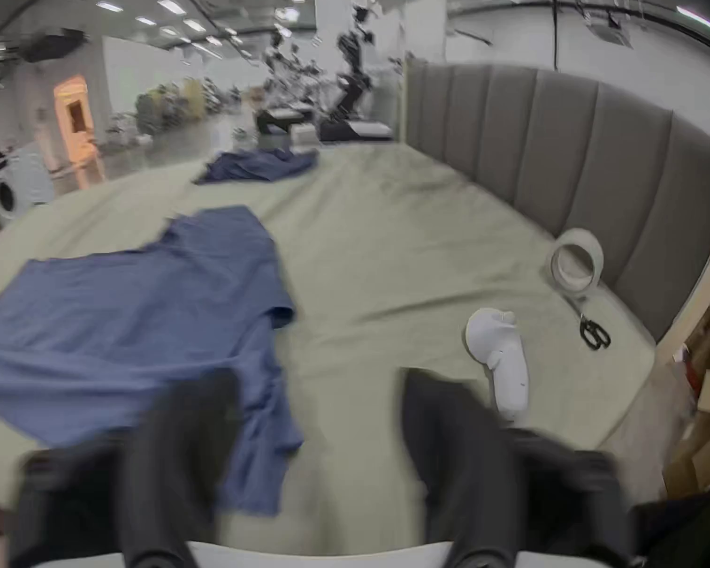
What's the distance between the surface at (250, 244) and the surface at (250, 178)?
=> around 0.35 meters
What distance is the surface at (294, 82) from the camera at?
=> around 3.03 meters
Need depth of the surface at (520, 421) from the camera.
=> around 0.22 meters
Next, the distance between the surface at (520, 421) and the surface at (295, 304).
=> around 0.30 meters
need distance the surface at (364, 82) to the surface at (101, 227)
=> around 2.50 meters
